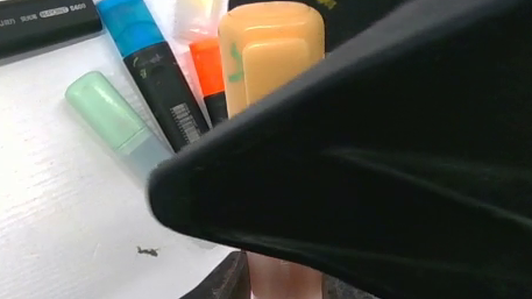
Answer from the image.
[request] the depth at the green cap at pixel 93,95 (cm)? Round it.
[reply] ~24 centimetres.
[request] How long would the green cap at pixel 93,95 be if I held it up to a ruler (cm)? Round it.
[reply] ~4 centimetres.
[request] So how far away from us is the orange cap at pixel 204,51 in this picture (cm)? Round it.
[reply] ~27 centimetres.
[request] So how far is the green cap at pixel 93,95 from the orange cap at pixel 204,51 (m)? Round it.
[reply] ~0.07 metres.
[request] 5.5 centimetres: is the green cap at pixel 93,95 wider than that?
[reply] No.
